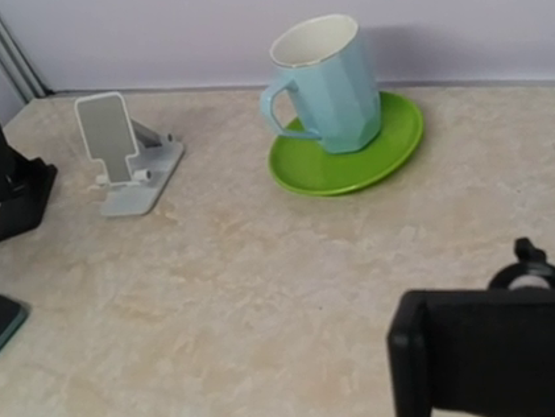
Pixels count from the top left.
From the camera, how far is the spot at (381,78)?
737 mm
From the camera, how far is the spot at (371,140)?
623 mm
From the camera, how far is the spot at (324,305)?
507 mm
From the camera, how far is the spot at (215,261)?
591 mm
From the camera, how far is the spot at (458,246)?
501 mm
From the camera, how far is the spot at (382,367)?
447 mm
